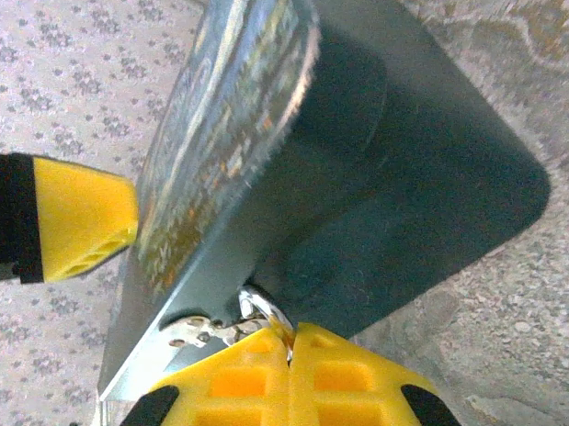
Operator: At what distance from the camera does the spot at x=521, y=188 appear, in mm?
Robot: 78 mm
Operator: Report the depth value at the padlock at x=258, y=306. I need it in mm.
Robot: 91 mm
Operator: Is the spot at x=73, y=192 in front of the spot at x=173, y=326, as seen from the camera?
Robot: no
